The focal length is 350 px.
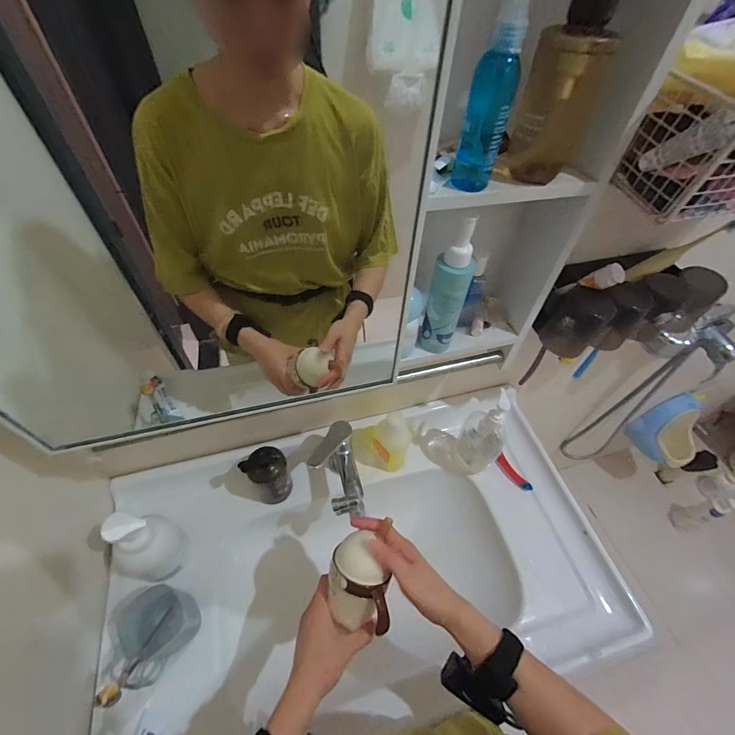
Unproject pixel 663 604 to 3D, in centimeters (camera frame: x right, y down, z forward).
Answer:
(105.1, 84.3, 125.3)

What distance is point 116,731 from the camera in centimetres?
45.9

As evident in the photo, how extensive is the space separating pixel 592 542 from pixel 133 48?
1657mm

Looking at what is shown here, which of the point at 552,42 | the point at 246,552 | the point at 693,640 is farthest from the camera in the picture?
the point at 693,640

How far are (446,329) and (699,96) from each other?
0.282m

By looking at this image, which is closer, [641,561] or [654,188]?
[654,188]

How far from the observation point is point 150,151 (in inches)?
21.98

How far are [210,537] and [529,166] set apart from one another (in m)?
0.684

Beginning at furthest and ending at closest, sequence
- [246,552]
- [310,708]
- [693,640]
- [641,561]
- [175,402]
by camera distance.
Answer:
[641,561]
[693,640]
[175,402]
[246,552]
[310,708]

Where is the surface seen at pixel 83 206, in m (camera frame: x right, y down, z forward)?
(-0.567, -0.322, 0.706)

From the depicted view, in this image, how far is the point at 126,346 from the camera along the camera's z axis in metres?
0.813

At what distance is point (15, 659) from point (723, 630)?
1.930m

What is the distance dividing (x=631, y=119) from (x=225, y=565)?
2.509ft

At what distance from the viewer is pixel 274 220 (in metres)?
0.655

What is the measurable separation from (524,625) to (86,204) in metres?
1.136

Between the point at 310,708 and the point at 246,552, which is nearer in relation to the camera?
the point at 310,708

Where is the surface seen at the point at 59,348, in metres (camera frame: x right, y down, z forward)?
(-0.503, -0.030, 0.576)

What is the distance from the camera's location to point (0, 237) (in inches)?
19.14

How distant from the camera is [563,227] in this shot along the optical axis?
0.388 meters

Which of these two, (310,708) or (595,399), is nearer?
(310,708)

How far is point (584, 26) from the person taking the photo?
0.834ft

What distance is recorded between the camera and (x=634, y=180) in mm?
332

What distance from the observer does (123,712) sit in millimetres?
471
